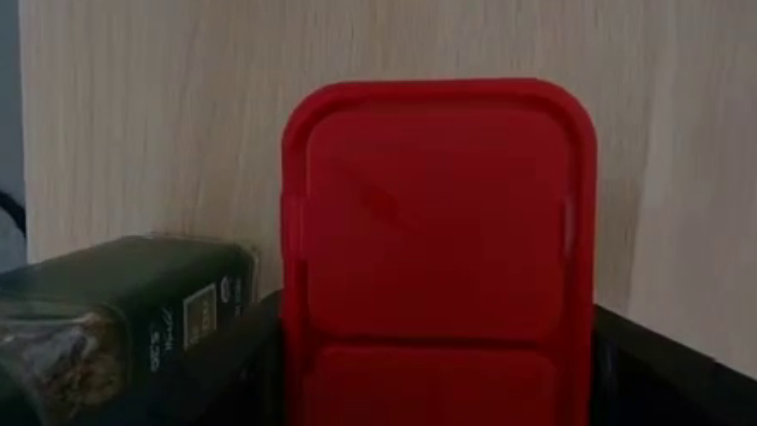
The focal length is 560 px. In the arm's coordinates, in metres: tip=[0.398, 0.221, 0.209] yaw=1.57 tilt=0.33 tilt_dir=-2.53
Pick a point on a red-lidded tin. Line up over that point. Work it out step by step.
Red-lidded tin: pixel (435, 287)
Where the gripper would land: (425, 317)
Error right in the picture ≈ 0.004 m
Error up in the picture ≈ 0.012 m
Picture right, in the arm's axes = (cos(yaw), sin(yaw)) = (cos(1.57), sin(1.57)) = (0.001, 1.000)
Picture up, in the arm's axes = (-sin(yaw), cos(yaw)) = (-1.000, 0.001)
Move = error right × picture right + error up × picture up = 0.004 × (0.001, 1.000) + 0.012 × (-1.000, 0.001) = (-0.012, 0.004) m
New position = tip + move = (0.398, 0.221) + (-0.012, 0.004) = (0.386, 0.225) m
Distance to move = √((-0.012)² + 0.004²) = 0.013 m
Lined up to begin with (within 0.02 m)? 0.013 < 0.02, so yes
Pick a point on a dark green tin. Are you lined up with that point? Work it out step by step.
Dark green tin: pixel (148, 318)
Where the gripper would land: (425, 317)
Error right in the picture ≈ -0.052 m
Error up in the picture ≈ 0.001 m
Picture right, in the arm's axes = (cos(yaw), sin(yaw)) = (cos(1.57), sin(1.57)) = (0.001, 1.000)
Picture up, in the arm's axes = (-sin(yaw), cos(yaw)) = (-1.000, 0.001)
Move = error right × picture right + error up × picture up = -0.052 × (0.001, 1.000) + 0.001 × (-1.000, 0.001) = (-0.001, -0.052) m
New position = tip + move = (0.398, 0.221) + (-0.001, -0.052) = (0.397, 0.169) m
Distance to move = √((-0.001)² + (-0.052)²) = 0.052 m
Lined up (within 0.02 m)? 0.052 ≥ 0.02, so no
